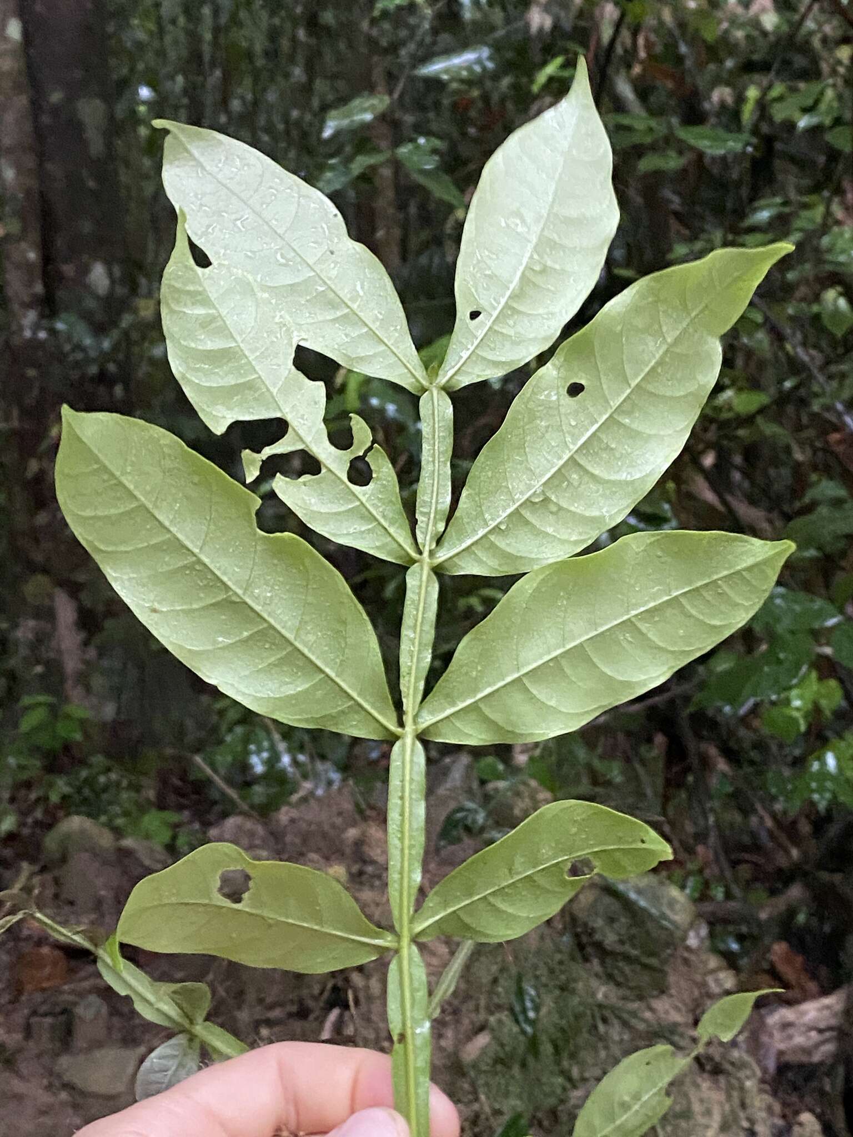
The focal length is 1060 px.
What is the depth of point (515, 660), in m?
0.22
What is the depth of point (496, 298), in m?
0.22
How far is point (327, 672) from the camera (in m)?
0.22
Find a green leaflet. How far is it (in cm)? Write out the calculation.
Location: (598, 633)
Opposite edges: (421, 722), (786, 541)
Apparent size = sqrt((786 - 421)^2 + (722 - 541)^2) = 407 px
Physical size ≈ 8.3 cm
Distance = focal length * physical size / apparent size = 1060 * 8.3 / 407 = 21.6 cm
